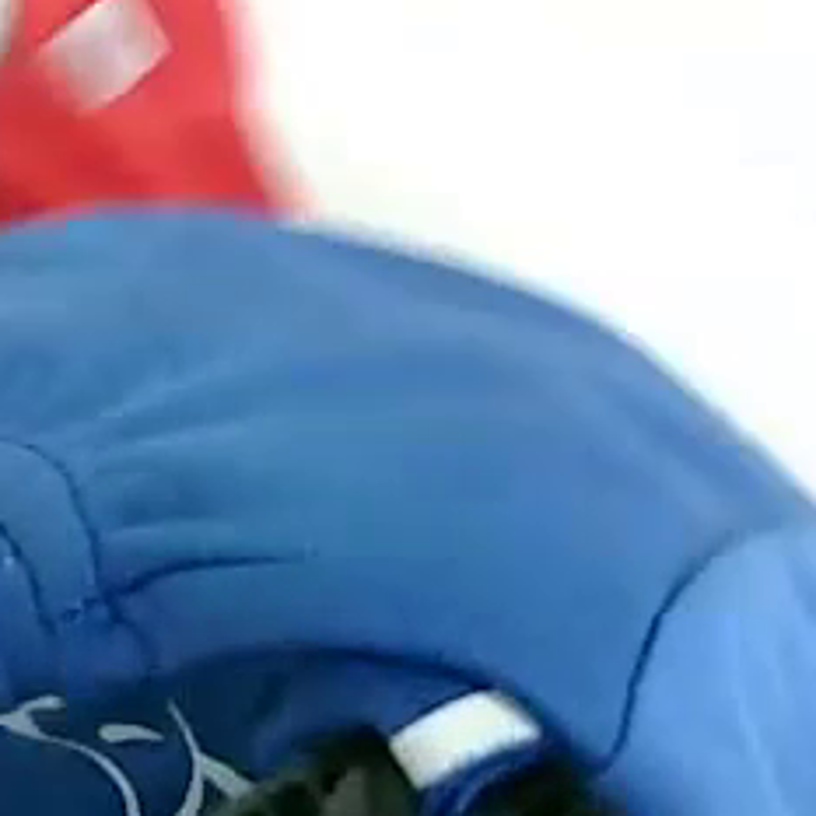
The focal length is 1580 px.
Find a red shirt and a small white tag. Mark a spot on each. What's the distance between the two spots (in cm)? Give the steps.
Red shirt: pixel (110, 64), depth ≈ 30.0 cm
Small white tag: pixel (464, 740), depth ≈ 12.7 cm
Offset in the image plane ≈ 13.0 cm
Depth offset = 30.0 - 12.7 = 17.3 cm
Total distance = sqrt(offset in the image plane^2 + depth offset^2) = sqrt(13.0^2 + 17.3^2) = 21.6 cm
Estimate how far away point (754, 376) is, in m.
0.293
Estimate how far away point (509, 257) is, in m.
0.306
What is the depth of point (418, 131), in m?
0.315
